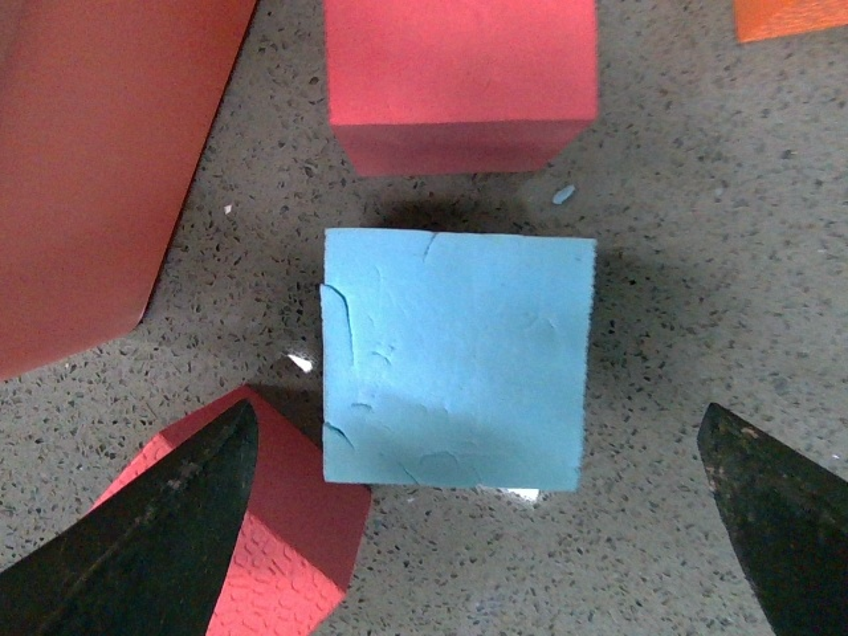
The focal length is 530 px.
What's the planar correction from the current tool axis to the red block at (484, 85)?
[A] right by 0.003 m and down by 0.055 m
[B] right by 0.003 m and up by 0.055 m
B

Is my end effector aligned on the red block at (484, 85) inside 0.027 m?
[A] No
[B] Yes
A

